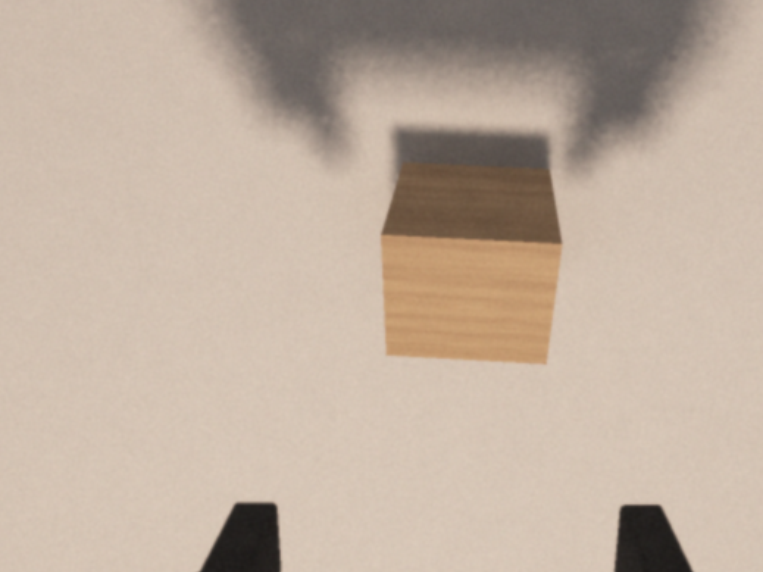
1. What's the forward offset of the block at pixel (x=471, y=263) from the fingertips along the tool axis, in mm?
About 70mm along the axis.
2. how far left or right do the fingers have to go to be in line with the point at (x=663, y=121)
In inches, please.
Should be 3.0in to the right.
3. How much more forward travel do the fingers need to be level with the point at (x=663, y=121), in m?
0.108m from the fingertips.
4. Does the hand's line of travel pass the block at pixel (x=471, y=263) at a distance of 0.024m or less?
No.
